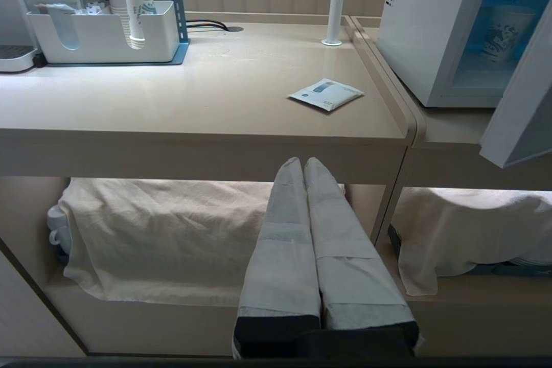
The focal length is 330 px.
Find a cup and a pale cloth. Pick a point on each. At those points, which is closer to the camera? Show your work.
Cup: pixel (513, 17), depth ≈ 61.4 cm
Pale cloth: pixel (465, 228), depth ≈ 82.8 cm
Comparison: 61.4 < 82.8
Closer: cup
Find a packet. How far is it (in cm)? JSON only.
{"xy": [329, 93], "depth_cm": 64.9}
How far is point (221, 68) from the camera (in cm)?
76.0
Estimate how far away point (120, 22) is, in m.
0.71
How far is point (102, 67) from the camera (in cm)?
74.8
